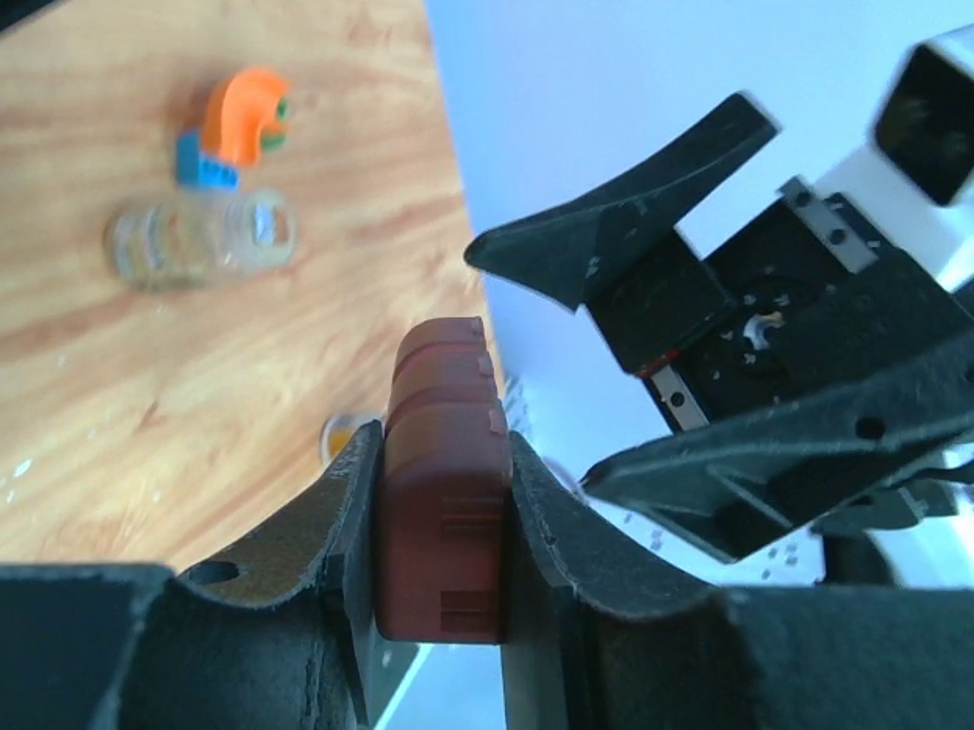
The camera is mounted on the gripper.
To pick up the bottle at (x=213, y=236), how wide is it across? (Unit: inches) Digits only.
1.8

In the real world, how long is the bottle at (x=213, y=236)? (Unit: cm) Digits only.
10.3

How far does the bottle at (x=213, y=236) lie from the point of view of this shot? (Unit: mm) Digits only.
333

